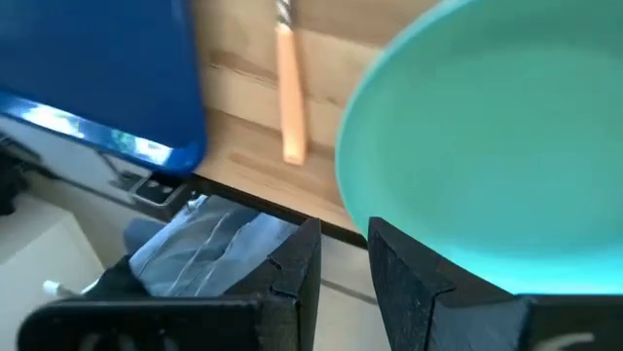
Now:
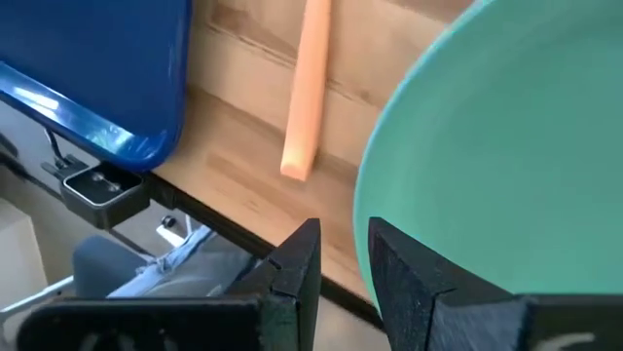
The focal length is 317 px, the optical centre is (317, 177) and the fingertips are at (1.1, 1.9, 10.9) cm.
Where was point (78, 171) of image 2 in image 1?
[137, 181]
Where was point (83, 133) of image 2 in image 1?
[130, 152]
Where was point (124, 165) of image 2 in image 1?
[170, 172]
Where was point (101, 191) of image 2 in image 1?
[159, 194]
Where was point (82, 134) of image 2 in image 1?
[130, 153]
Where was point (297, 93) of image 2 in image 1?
[284, 106]
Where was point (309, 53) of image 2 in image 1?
[287, 77]
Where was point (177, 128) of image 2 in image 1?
[205, 139]
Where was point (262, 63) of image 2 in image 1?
[255, 87]
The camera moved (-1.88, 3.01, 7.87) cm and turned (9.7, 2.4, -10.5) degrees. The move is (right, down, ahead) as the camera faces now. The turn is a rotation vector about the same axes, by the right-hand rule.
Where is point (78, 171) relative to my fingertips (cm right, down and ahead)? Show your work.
Match in image 1: (137, 181)
Lens distortion: small
Without the rotation = (137, 181) rotated by (-9.7, -2.4, 10.5) degrees = (115, 200)
Disparity in x = 115 - 78 = 37 px
Pixels from centre = 115 - 317 = -202 px
Depth = (focal length * move right - pixels from centre * move ahead) / disparity = (317 * (-1.88) - (-202) * 7.87) / 37 = (-595.96 - (-1589.74)) / 37 = 993.78 / 37 = 26.9 cm
Right of the camera ~ -20.6 cm
Down from the camera ~ -0.5 cm
Offset = (right, down, depth) - fingertips = (-20.6, -0.5, 26.9) - (1.1, 1.9, 10.9) = (-21.7, -2.4, 16.0) cm
Would the fingertips close on that exact spot? no
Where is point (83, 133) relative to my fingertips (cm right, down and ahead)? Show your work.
Match in image 1: (130, 152)
Lens distortion: small
Without the rotation = (130, 152) rotated by (-9.7, -2.4, 10.5) degrees = (116, 170)
Disparity in y = 170 - 133 = 37 px
Pixels from centre = 170 - 177 = -7 px
Depth = (focal length * move down - pixels from centre * move ahead) / disparity = (317 * 3.01 - (-7) * 7.87) / 37 = (954.17 - (-55.09)) / 37 = 1009.26 / 37 = 27.3 cm
Right of the camera ~ -20.4 cm
Down from the camera ~ -3.8 cm
Offset = (right, down, depth) - fingertips = (-20.4, -3.8, 27.3) - (1.1, 1.9, 10.9) = (-21.5, -5.7, 16.4) cm
Would the fingertips close on that exact spot? no
